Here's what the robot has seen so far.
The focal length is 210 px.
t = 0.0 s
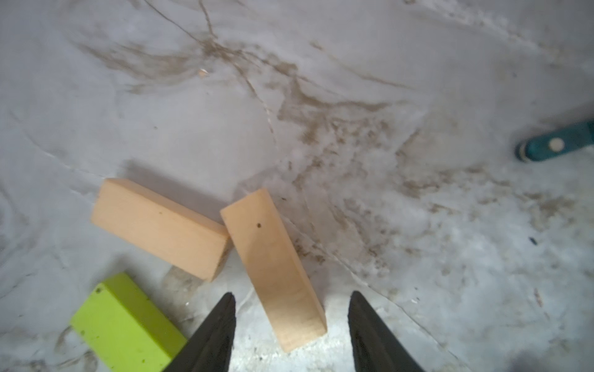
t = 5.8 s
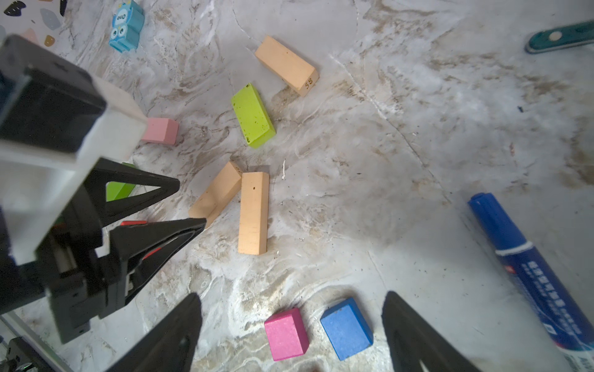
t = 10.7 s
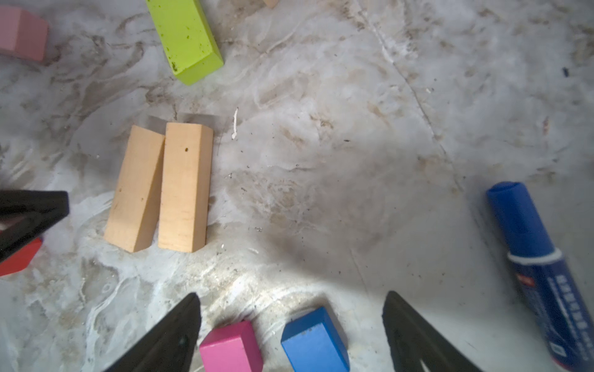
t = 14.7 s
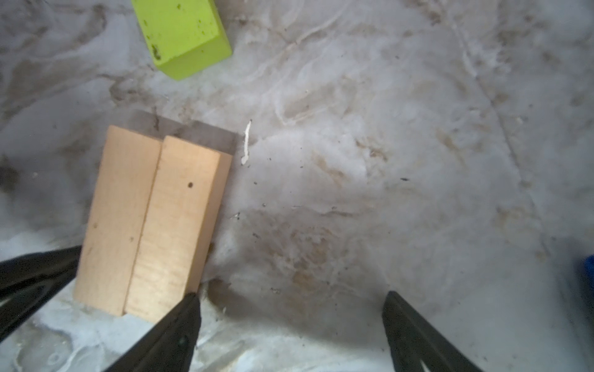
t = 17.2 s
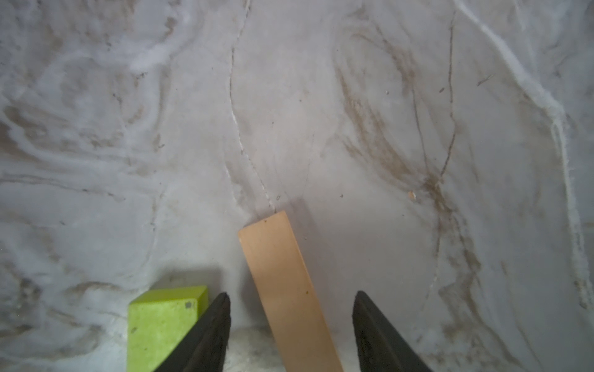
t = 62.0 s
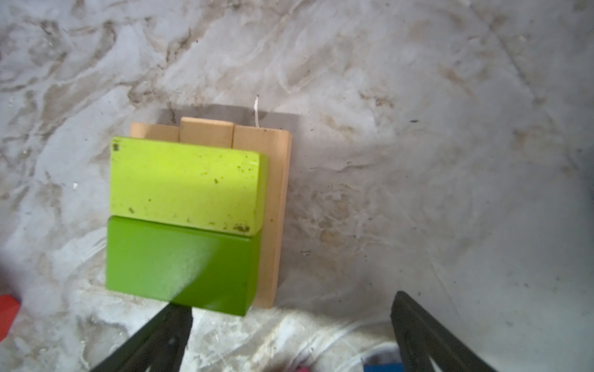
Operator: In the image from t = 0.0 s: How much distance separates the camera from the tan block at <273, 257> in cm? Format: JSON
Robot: {"estimate_cm": 10.6}
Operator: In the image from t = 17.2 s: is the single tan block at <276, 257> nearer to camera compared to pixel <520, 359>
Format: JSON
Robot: {"estimate": true}
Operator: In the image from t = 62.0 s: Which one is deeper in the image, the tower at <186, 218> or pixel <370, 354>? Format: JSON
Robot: {"estimate": "pixel <370, 354>"}
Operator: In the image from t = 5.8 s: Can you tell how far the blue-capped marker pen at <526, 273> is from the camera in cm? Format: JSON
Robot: {"estimate_cm": 12.4}
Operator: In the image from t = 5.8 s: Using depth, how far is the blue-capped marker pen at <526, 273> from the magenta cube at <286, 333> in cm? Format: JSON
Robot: {"estimate_cm": 16.8}
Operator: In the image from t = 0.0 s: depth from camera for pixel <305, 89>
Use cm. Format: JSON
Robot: {"estimate_cm": 11.8}
